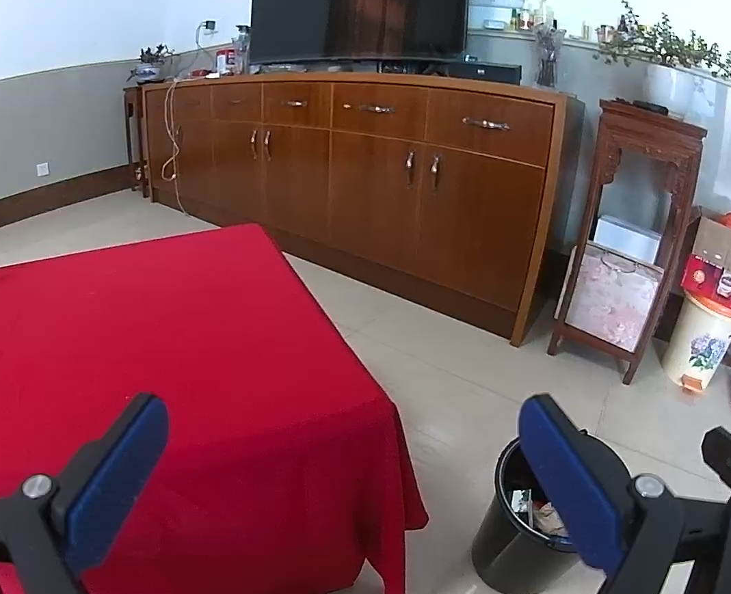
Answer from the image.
the carved stand seen at (632,236) depth value: 1.10 metres
the point at (286,153) camera range: 1.55 metres
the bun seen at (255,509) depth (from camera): no bun visible
can see the long wooden sideboard: yes
the point at (386,351) to the point at (325,93) straight line: 0.90 metres
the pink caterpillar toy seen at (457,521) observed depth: not in the image
